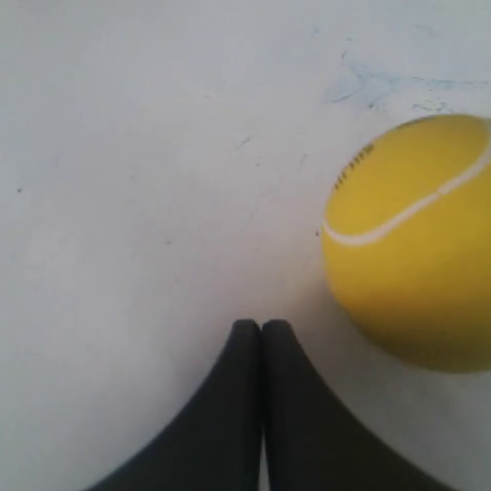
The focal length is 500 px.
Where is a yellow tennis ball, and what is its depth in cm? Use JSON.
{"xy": [453, 220], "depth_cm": 9.9}
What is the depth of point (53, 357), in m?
0.118
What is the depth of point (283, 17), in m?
0.189
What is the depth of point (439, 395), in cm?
13.3
